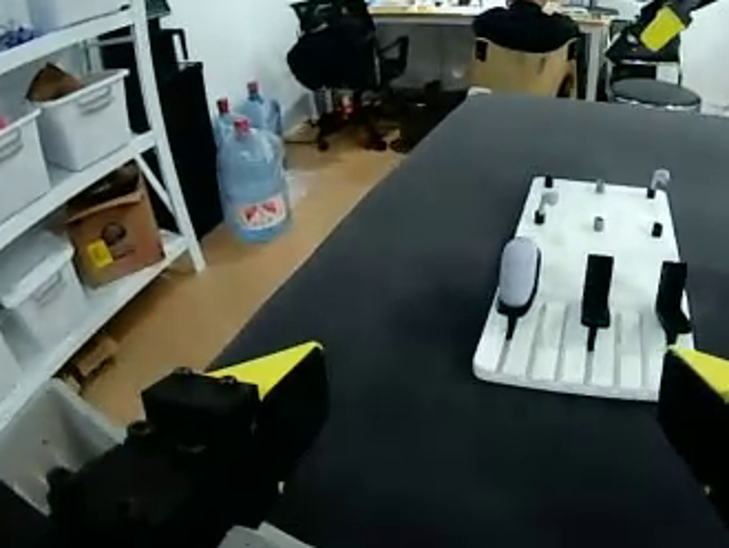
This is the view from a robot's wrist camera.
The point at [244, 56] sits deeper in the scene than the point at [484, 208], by 174 cm.
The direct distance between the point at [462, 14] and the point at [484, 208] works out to 214 cm.
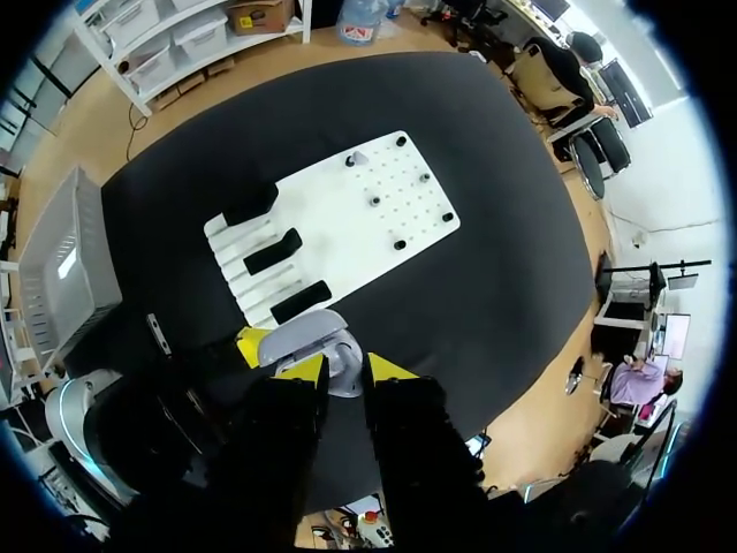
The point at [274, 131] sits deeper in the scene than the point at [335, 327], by 17 cm.
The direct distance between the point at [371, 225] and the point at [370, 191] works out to 4 cm.
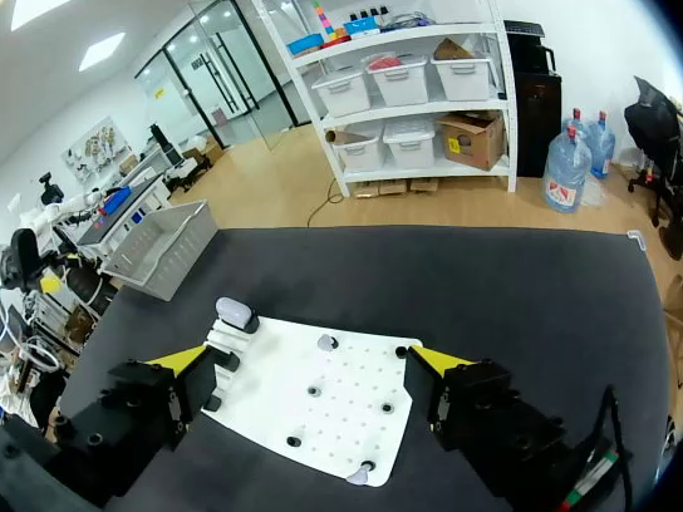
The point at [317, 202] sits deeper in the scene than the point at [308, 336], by 166 cm.
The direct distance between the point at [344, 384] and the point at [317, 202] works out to 180 cm.
